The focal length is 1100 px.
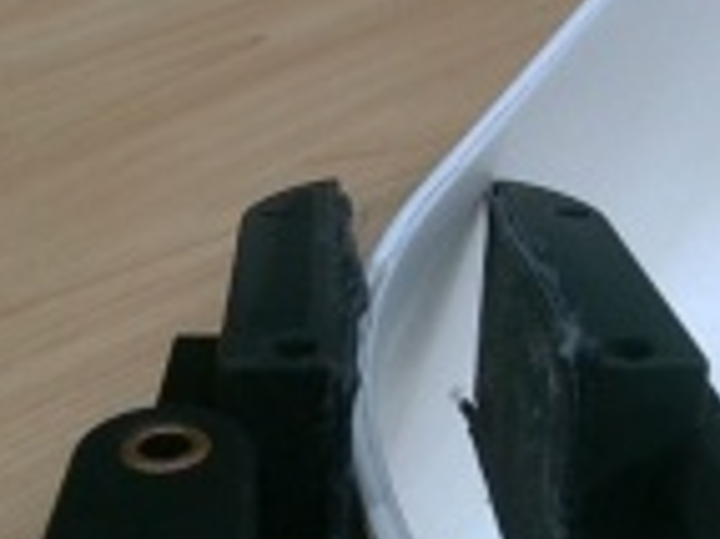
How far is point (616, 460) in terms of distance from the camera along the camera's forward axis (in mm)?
77

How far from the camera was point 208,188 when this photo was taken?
30.6cm

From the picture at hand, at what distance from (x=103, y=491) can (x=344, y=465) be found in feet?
0.07

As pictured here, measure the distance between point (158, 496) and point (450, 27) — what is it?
12.84 inches

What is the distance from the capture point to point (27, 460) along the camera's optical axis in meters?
0.24

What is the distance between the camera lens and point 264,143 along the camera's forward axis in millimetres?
321

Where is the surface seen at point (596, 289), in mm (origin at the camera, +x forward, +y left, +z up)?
(84, -18, -1)

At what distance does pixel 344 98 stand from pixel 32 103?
95mm

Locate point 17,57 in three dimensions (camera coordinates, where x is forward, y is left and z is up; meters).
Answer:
(0.335, 0.107, 0.066)

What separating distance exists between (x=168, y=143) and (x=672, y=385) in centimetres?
25.8

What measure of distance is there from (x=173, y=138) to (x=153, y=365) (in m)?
0.08

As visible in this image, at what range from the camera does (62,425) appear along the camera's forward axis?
0.25 meters

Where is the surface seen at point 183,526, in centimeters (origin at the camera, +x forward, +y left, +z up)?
(6.3, 1.0, -1.5)

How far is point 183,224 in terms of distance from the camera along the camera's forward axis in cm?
29.5

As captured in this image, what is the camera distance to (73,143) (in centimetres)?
31.2

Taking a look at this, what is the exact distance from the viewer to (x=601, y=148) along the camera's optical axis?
0.605ft

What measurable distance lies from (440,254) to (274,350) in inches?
1.84

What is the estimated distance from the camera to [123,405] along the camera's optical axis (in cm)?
25.2
